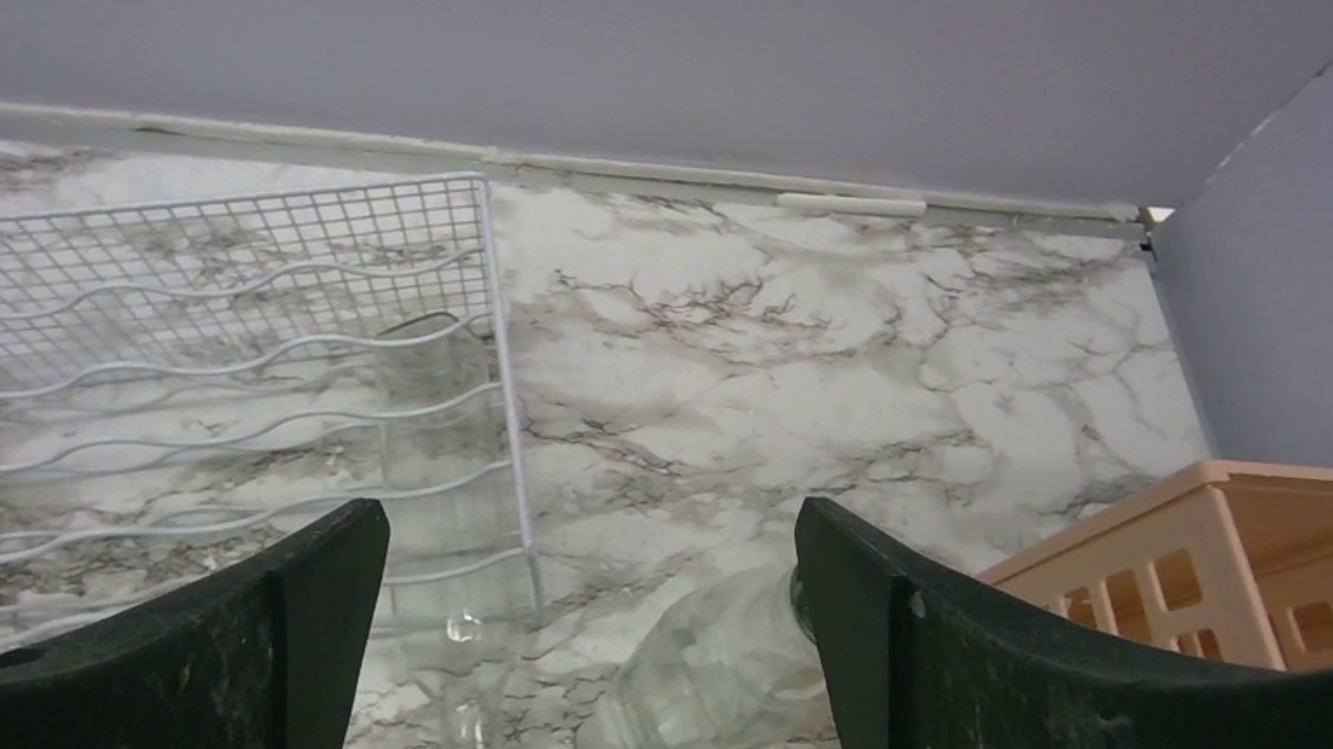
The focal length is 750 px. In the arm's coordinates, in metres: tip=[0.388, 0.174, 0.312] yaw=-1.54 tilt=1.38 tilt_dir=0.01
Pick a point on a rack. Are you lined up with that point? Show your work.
Rack: pixel (139, 407)
Spot straight below the gripper: (570, 717)
Gap right in the image ≈ -0.273 m
Gap up in the image ≈ 0.176 m
Image right, in the arm's axes = (cos(yaw), sin(yaw)) = (cos(-1.54), sin(-1.54)) = (0.031, -1.000)
Image up, in the arm's axes = (-sin(yaw), cos(yaw)) = (1.000, 0.031)
Move = gap right · image right + gap up · image up = -0.273 · (0.031, -1.000) + 0.176 · (1.000, 0.031) = (0.168, 0.278) m
Target = tip + move = (0.388, 0.174) + (0.168, 0.278) = (0.556, 0.452) m
Distance to move = √(0.168² + 0.278²) = 0.325 m
Lined up (within 0.02 m)? 0.325 ≥ 0.02, so no
